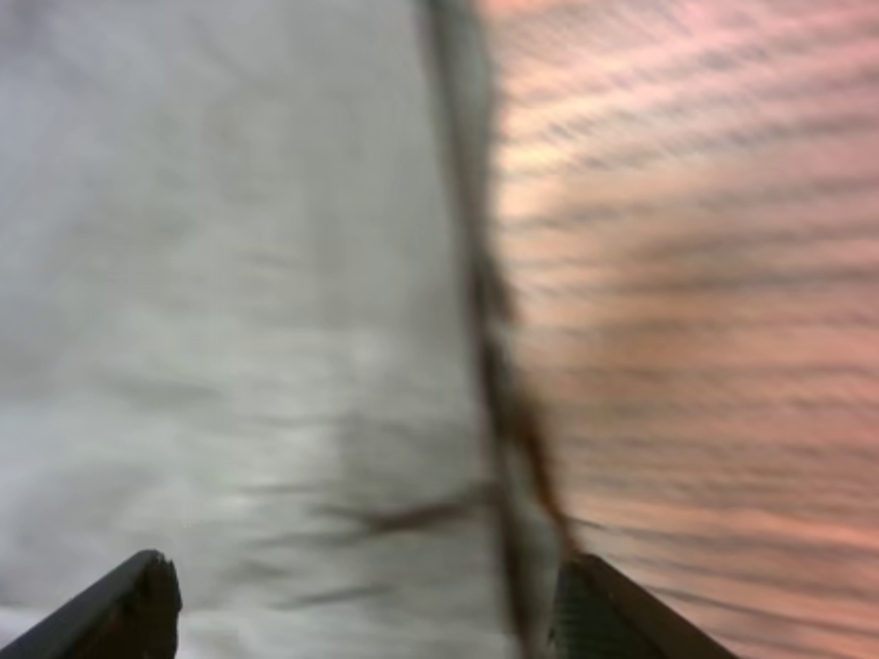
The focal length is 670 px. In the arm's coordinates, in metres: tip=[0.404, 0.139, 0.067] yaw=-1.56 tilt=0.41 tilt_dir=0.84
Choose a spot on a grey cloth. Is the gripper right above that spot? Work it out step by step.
Grey cloth: pixel (126, 347)
Spot straight below the gripper: (457, 439)
Error right in the image: about -0.099 m
Error up in the image: about 0.017 m
Image right, in the arm's axes = (cos(yaw), sin(yaw)) = (cos(-1.56), sin(-1.56)) = (0.011, -1.000)
Image up, in the arm's axes = (-sin(yaw), cos(yaw)) = (1.000, 0.011)
Move = error right * image right + error up * image up = -0.099 * (0.011, -1.000) + 0.017 * (1.000, 0.011) = (0.016, 0.099) m
Target = tip + move = (0.404, 0.139) + (0.016, 0.099) = (0.420, 0.238) m
Distance to move = sqrt(0.016^2 + 0.099^2) = 0.100 m
Lined up (within 0.02 m)? 0.100 >= 0.02, so no
